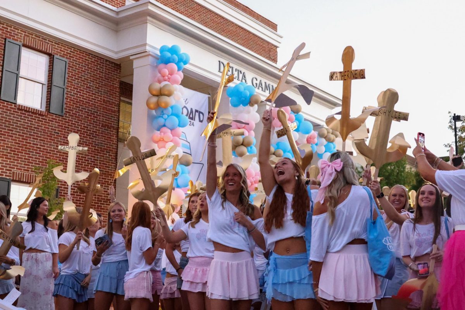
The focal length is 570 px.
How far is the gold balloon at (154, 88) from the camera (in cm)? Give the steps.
Endpoints: (154, 82), (154, 95)
Actual size: about 32.1 cm
Apparent size = 95 - 82 = 13 px
Depth = focal length * actual size / apparent size = 570 * 32.1 / 13 = 1407.5 cm
